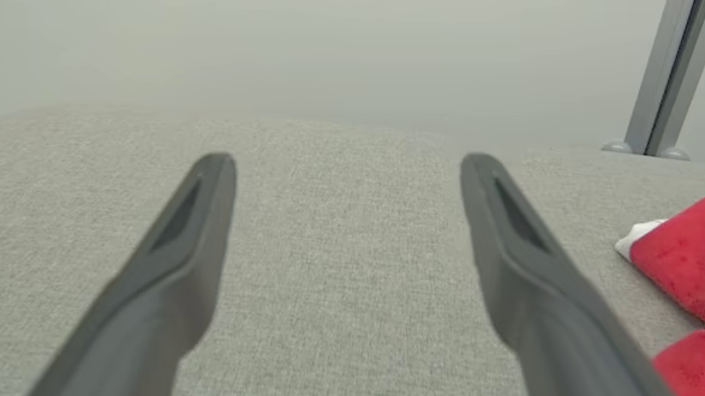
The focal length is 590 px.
Q1. Can you tell how far pixel <320, 252> is from the camera?
A1. about 12.3 inches

Q2. Can you tell how far pixel <111, 29> is from the camera?
A2. about 29.6 inches

Q3. Can you tell how far pixel <267, 39> is from the camera?
A3. about 28.5 inches

Q4. Can you tell how far pixel <639, 75> is from the camera?
A4. about 26.4 inches

Q5. Can you tell how far pixel <278, 70> is from the camera?
A5. about 29.3 inches

